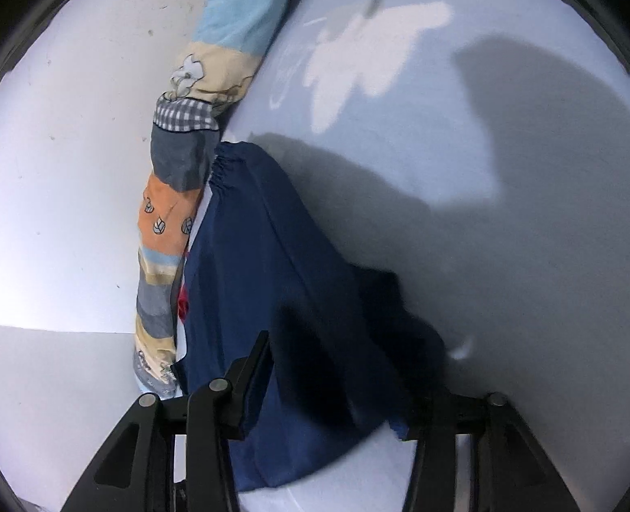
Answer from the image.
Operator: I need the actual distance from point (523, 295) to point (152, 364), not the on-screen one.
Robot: 961 mm
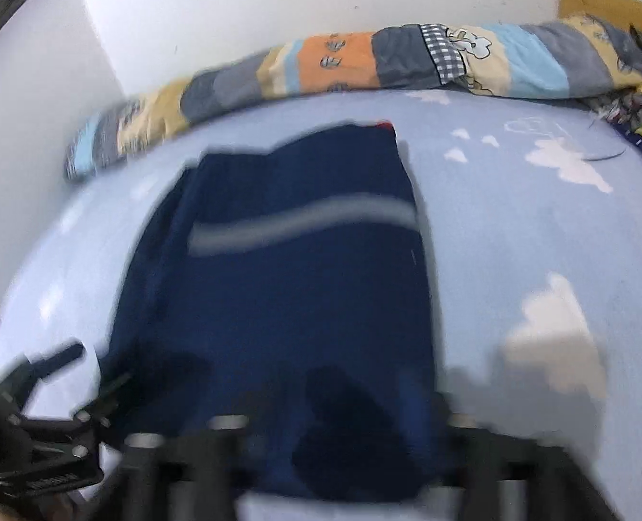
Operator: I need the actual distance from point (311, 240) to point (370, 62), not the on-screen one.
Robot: 474 mm
